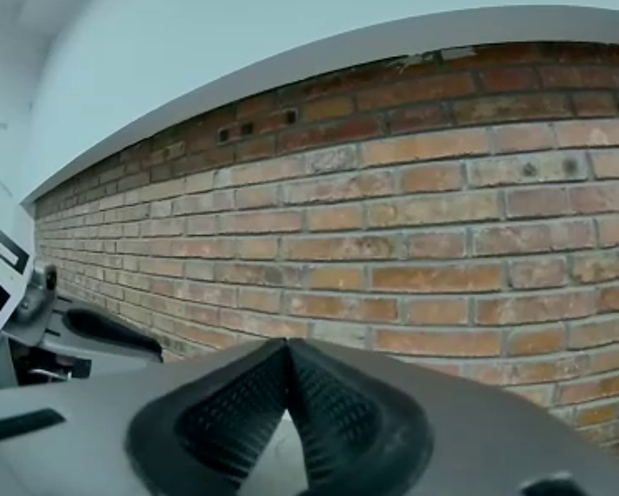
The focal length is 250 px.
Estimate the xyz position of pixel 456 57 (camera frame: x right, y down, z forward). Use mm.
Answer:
(285, -344, 354)

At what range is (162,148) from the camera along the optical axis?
0.66 m

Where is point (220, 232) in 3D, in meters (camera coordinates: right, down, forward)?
(-0.214, -0.035, 0.583)

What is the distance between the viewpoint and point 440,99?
14.91 inches

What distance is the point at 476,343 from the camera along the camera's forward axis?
390mm

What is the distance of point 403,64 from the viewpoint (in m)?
0.39

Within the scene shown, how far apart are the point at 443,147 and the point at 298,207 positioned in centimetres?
29.4

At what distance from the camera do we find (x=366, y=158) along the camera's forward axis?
441 millimetres

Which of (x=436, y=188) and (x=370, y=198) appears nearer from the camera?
(x=436, y=188)

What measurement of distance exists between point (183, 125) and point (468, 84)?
71.5 cm

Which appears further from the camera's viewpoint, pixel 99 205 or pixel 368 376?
pixel 99 205

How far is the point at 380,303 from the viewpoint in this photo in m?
0.45

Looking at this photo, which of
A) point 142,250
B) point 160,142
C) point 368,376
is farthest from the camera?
point 142,250

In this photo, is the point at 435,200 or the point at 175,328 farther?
the point at 175,328

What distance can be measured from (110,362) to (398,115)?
527 mm

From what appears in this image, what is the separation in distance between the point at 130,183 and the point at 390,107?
2.790 feet

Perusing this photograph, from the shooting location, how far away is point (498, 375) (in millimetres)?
375

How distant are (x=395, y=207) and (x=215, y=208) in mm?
414

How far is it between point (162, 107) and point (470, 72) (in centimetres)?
65.7

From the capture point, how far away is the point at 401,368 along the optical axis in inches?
3.49

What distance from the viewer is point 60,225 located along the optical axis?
109.0 cm

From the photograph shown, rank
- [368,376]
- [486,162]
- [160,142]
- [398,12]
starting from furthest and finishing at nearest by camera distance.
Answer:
1. [160,142]
2. [486,162]
3. [398,12]
4. [368,376]

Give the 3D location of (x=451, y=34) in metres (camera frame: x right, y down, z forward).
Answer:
(0.239, -0.332, 0.288)
